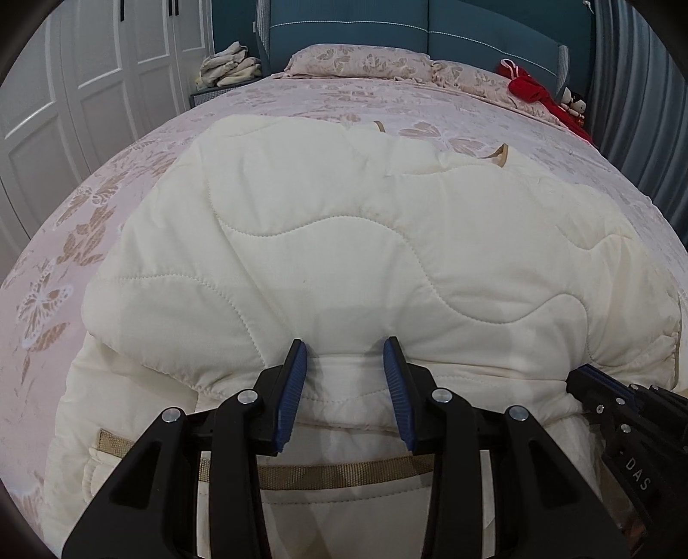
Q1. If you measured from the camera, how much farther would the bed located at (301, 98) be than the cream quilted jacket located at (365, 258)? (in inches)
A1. 17 inches

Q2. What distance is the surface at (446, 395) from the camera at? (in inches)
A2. 3 inches

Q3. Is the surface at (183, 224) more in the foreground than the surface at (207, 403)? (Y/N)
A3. N

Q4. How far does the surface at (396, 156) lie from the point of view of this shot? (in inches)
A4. 6 inches

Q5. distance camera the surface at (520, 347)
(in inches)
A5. 4 inches

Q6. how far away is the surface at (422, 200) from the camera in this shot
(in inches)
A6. 5 inches

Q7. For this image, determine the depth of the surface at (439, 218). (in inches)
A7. 5 inches

